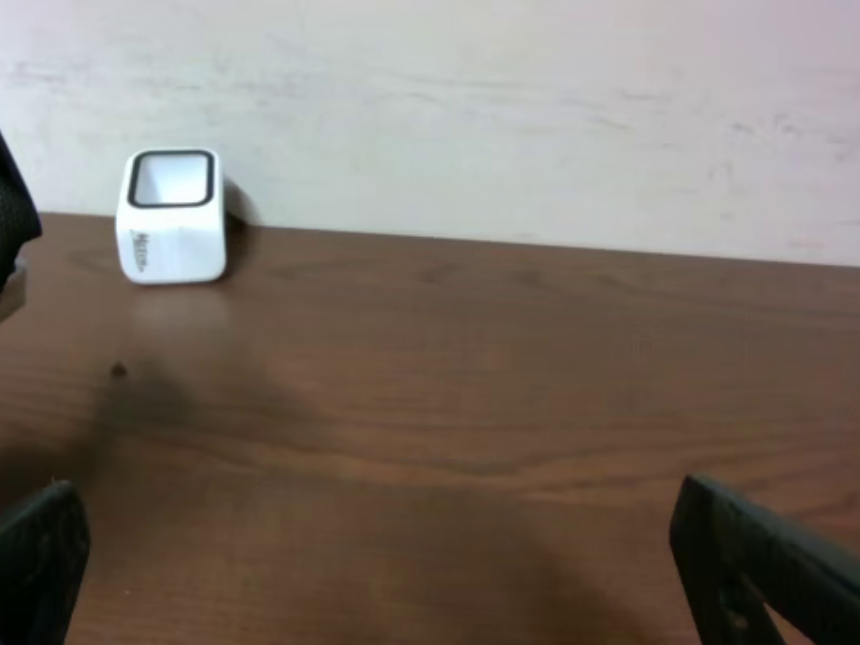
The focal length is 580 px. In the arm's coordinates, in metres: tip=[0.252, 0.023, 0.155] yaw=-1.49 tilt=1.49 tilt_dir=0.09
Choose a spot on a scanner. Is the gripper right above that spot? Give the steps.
Scanner: pixel (174, 214)
Spot straight below the gripper: below the image
Gap right in the image ≈ -0.166 m
Gap up in the image ≈ 0.392 m
Image right, in the arm's axes = (cos(yaw), sin(yaw)) = (cos(-1.49), sin(-1.49)) = (0.081, -0.997)
Image up, in the arm's axes = (-sin(yaw), cos(yaw)) = (0.997, 0.081)
Move = gap right * image right + gap up * image up = -0.166 * (0.081, -0.997) + 0.392 * (0.997, 0.081) = (0.377, 0.197) m
Goal = tip + move = (0.252, 0.023) + (0.377, 0.197) = (0.629, 0.220) m
Distance to move = sqrt(0.377^2 + 0.197^2) = 0.425 m
Lined up (within 0.02 m)? 0.425 >= 0.02, so no
